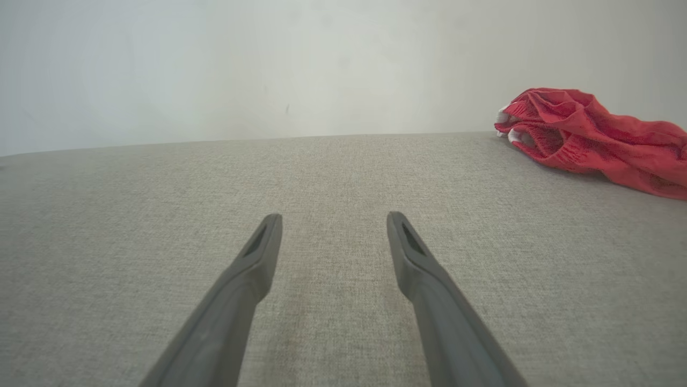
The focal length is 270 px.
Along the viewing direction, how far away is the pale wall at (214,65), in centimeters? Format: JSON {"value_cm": 45.8}
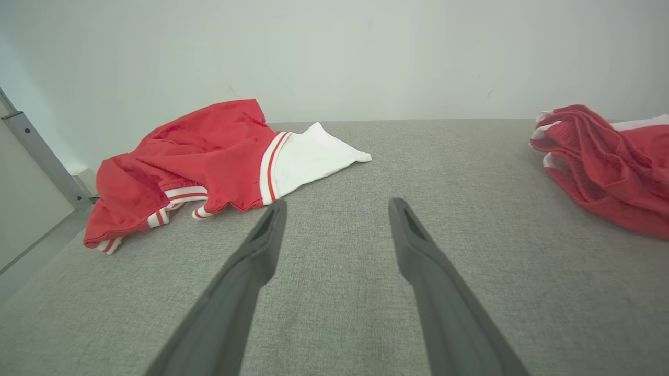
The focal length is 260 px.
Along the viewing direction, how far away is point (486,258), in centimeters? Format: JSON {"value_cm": 19.2}
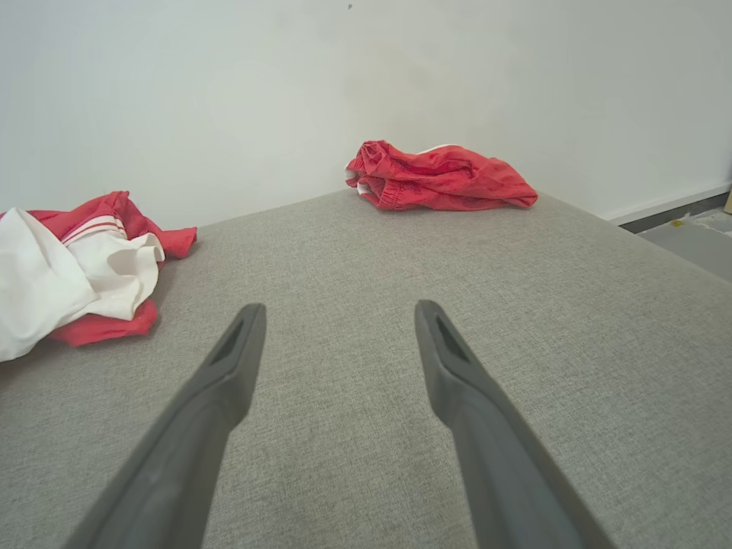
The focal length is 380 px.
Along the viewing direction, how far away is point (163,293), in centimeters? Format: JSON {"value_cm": 30.4}
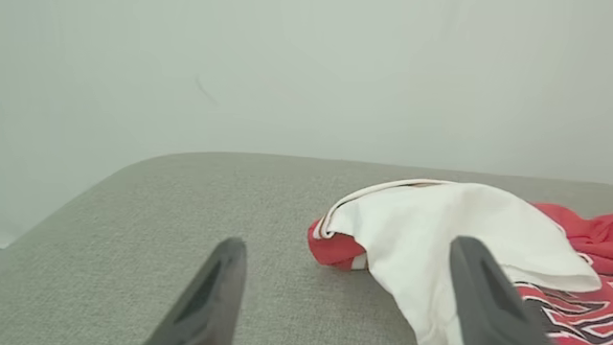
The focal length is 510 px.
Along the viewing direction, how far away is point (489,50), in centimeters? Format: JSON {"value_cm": 61.6}
